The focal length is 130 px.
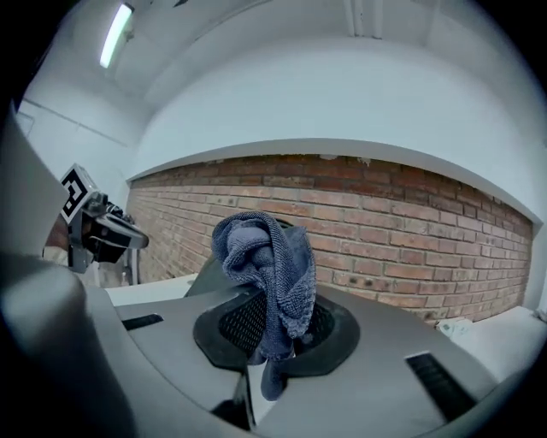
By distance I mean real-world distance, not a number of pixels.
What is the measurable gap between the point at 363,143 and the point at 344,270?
439 millimetres

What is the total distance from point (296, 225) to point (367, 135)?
40.2 cm

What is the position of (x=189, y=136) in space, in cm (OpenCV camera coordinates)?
(-58.5, -52.6, 65.5)

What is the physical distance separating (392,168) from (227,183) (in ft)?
2.54

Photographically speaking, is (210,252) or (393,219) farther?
(210,252)

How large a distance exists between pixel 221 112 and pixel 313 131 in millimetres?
561

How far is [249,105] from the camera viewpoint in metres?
0.51

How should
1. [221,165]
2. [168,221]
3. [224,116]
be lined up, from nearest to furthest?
[224,116]
[221,165]
[168,221]

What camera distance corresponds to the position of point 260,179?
1.942 feet

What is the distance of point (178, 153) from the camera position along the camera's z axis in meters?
0.67

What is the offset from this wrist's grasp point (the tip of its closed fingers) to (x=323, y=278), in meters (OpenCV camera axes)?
(0.168, 0.171, 0.336)

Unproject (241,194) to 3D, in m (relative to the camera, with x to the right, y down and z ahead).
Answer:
(-0.189, -0.115, 0.616)

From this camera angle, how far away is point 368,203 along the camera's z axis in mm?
427

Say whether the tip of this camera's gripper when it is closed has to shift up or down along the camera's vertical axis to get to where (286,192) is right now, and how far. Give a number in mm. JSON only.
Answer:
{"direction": "up", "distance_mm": 159}

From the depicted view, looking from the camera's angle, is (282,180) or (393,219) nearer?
(393,219)

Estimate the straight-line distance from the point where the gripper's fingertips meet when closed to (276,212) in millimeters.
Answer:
442

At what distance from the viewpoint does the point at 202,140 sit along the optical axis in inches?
23.06

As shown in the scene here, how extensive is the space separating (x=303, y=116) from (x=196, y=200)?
0.75 m

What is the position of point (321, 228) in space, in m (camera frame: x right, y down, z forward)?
(0.157, 0.041, 0.473)

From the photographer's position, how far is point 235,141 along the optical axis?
1.621 ft

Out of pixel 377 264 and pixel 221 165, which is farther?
pixel 221 165

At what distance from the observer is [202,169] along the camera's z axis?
76.1 cm

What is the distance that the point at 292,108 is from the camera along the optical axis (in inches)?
16.67

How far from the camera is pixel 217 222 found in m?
0.64

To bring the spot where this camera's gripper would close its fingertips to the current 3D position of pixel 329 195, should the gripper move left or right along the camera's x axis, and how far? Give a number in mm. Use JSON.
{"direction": "right", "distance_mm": 198}

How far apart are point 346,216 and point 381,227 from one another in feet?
0.45

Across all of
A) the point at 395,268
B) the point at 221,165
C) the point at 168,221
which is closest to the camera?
the point at 395,268
